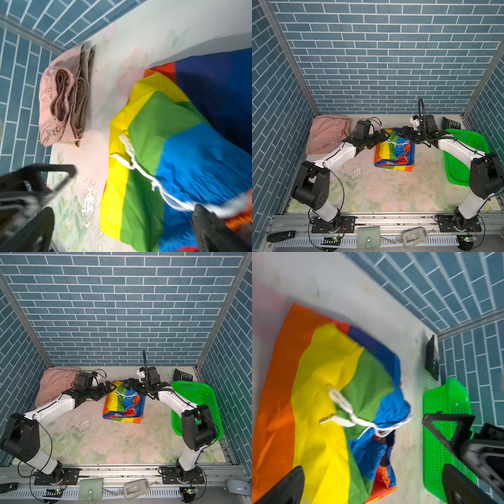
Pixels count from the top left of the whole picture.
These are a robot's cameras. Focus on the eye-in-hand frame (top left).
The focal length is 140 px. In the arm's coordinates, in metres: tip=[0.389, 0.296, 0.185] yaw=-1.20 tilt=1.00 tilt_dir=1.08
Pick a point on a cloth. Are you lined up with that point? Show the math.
Cloth: pixel (124, 210)
Going straight down, the gripper lands at: (174, 194)
Error right in the picture: about -0.072 m
Error up in the picture: about -0.029 m
Picture right, in the arm's axes = (cos(yaw), sin(yaw)) = (cos(-1.20), sin(-1.20)) = (0.362, -0.932)
Picture up, in the arm's axes = (-sin(yaw), cos(yaw)) = (0.932, 0.362)
Move = error right * picture right + error up * picture up = -0.072 * (0.362, -0.932) + (-0.029) * (0.932, 0.362) = (-0.053, 0.057) m
Target = tip + move = (0.389, 0.296) + (-0.053, 0.057) = (0.336, 0.353) m
Length of the move = sqrt((-0.053)^2 + 0.057^2) = 0.078 m
Lined up (within 0.02 m)? 0.078 >= 0.02, so no
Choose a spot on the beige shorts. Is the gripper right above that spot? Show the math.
Beige shorts: pixel (85, 87)
Going straight down, the gripper lands at: (174, 194)
Error right in the picture: about -0.294 m
Error up in the picture: about 0.255 m
Picture right, in the arm's axes = (cos(yaw), sin(yaw)) = (cos(-1.20), sin(-1.20)) = (0.362, -0.932)
Picture up, in the arm's axes = (-sin(yaw), cos(yaw)) = (0.932, 0.362)
Move = error right * picture right + error up * picture up = -0.294 * (0.362, -0.932) + 0.255 * (0.932, 0.362) = (0.131, 0.366) m
Target = tip + move = (0.389, 0.296) + (0.131, 0.366) = (0.520, 0.662) m
Length of the move = sqrt(0.131^2 + 0.366^2) = 0.389 m
Lined up (within 0.02 m)? 0.389 >= 0.02, so no
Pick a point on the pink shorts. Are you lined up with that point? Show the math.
Pink shorts: pixel (58, 98)
Going straight down, the gripper lands at: (174, 194)
Error right in the picture: about -0.324 m
Error up in the picture: about 0.207 m
Picture right, in the arm's axes = (cos(yaw), sin(yaw)) = (cos(-1.20), sin(-1.20)) = (0.362, -0.932)
Picture up, in the arm's axes = (-sin(yaw), cos(yaw)) = (0.932, 0.362)
Move = error right * picture right + error up * picture up = -0.324 * (0.362, -0.932) + 0.207 * (0.932, 0.362) = (0.076, 0.377) m
Target = tip + move = (0.389, 0.296) + (0.076, 0.377) = (0.465, 0.673) m
Length of the move = sqrt(0.076^2 + 0.377^2) = 0.385 m
Lined up (within 0.02 m)? 0.385 >= 0.02, so no
